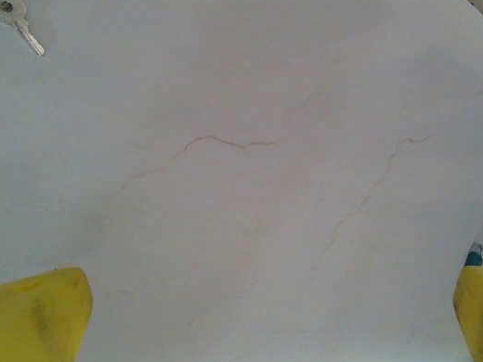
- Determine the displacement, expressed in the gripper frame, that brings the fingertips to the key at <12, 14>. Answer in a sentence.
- The TCP reaches the key at <12, 14> after a tool-frame translation of 14.5 cm left, 5.3 cm up and 14.5 cm forward.
